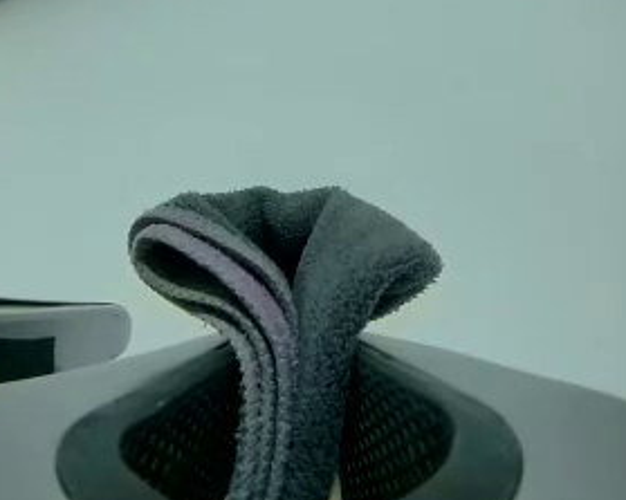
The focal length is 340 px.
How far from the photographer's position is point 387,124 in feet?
1.85

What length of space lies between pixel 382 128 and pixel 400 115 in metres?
0.04

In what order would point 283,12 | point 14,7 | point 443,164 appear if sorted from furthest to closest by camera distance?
point 14,7 > point 283,12 > point 443,164

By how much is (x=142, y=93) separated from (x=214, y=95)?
0.21 meters

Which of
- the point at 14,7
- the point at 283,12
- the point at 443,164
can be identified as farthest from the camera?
the point at 14,7

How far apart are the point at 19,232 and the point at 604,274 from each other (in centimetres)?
124.0

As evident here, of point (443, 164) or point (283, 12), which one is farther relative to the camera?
point (283, 12)

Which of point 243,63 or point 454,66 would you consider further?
point 243,63

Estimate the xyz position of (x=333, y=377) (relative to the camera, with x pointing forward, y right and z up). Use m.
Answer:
(0.089, 0.005, -0.033)

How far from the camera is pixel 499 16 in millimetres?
537

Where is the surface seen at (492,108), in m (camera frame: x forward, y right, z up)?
(0.525, 0.325, 0.238)

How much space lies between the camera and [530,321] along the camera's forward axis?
475 mm

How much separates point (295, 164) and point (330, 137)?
0.08 metres

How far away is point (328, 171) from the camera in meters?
0.58

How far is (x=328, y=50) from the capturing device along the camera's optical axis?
24.01 inches

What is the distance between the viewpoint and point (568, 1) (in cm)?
50.3

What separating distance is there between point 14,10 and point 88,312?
70.04 inches

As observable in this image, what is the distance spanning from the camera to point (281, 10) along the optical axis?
0.65 m

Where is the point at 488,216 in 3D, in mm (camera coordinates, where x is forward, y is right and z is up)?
(509, 279, 45)

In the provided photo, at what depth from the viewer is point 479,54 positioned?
0.54 meters

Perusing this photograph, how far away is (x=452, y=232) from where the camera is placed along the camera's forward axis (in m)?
0.52

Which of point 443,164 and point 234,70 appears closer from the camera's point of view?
point 443,164

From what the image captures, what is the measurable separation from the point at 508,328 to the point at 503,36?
1.778 ft
